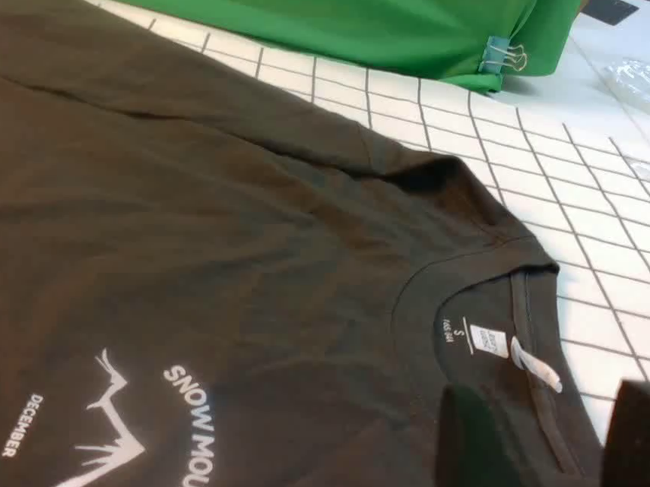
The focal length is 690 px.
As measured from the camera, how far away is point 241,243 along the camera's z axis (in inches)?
12.98

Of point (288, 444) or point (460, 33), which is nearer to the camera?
point (288, 444)

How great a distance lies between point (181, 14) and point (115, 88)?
0.506 ft

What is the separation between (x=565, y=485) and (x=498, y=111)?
33.3 cm

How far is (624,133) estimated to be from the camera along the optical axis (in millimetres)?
548

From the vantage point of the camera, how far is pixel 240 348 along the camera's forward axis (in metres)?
0.278

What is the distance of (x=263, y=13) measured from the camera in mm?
531

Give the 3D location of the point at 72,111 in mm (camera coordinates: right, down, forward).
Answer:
(-139, -73, 375)

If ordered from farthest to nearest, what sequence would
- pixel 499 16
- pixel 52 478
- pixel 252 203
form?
1. pixel 499 16
2. pixel 252 203
3. pixel 52 478

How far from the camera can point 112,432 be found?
0.766 ft

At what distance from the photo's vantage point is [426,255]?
0.357 metres

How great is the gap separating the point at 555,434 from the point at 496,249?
0.117 meters

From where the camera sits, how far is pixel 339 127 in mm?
429

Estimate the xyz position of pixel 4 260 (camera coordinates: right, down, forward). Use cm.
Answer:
(-13.4, 0.7, 28.1)

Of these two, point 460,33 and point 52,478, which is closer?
point 52,478

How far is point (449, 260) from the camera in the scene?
0.357m

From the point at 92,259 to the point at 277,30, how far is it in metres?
0.305

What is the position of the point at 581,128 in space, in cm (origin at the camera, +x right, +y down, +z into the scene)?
(19.3, -8.7, 53.5)

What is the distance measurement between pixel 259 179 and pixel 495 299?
0.138 metres

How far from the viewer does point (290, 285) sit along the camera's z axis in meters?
0.316

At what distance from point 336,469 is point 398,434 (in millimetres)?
32

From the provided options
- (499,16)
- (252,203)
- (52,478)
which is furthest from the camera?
(499,16)
